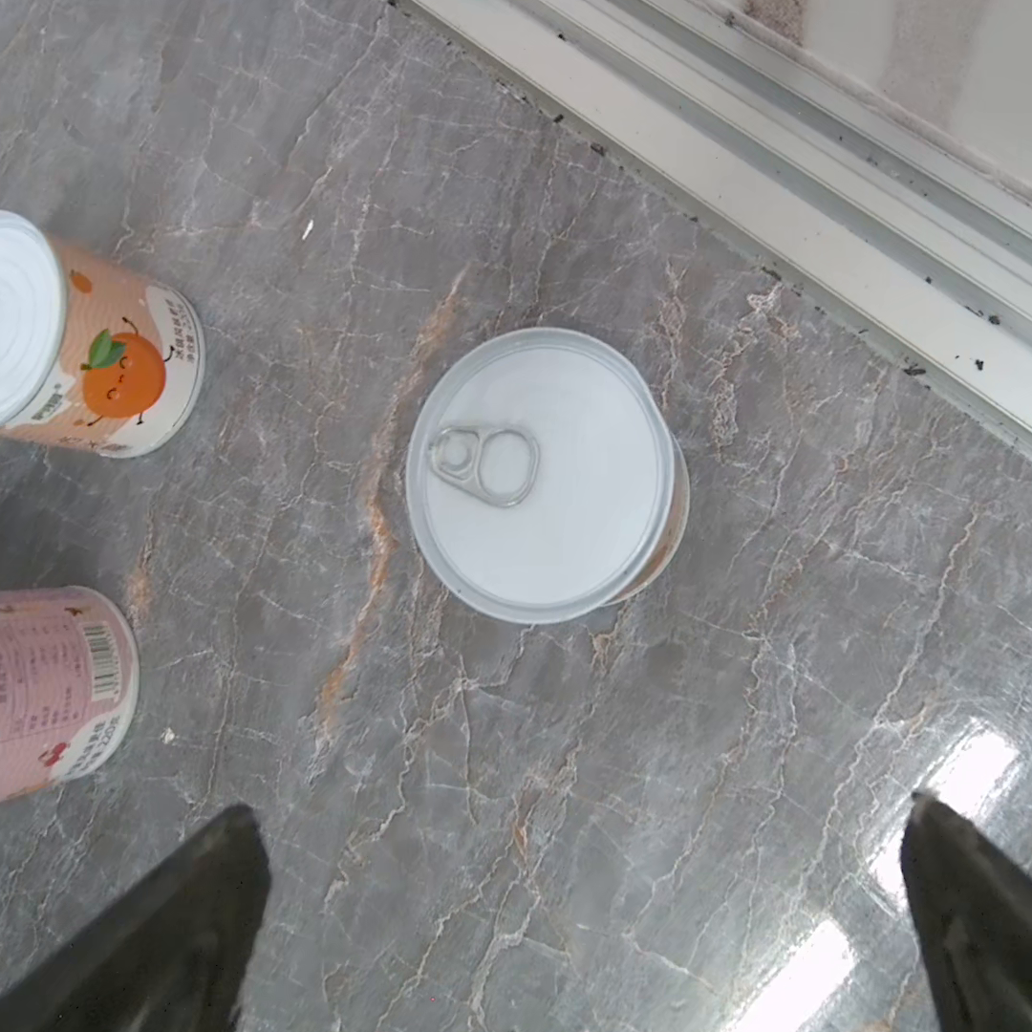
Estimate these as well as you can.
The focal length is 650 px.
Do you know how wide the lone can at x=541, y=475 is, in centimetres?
7.7 centimetres
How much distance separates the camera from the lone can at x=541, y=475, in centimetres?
17.7 centimetres
